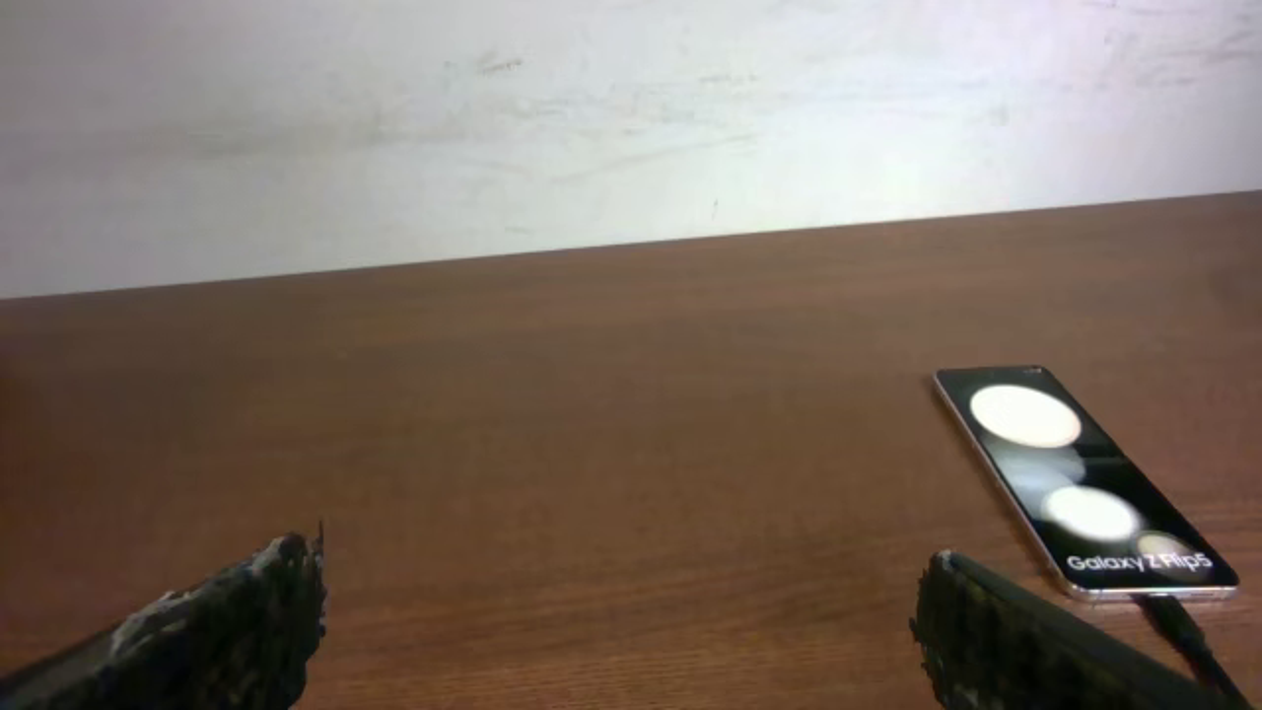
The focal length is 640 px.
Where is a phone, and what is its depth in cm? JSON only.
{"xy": [1124, 549], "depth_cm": 29.1}
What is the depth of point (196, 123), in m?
0.537
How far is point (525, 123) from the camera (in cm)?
55.9
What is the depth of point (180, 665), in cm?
6.7
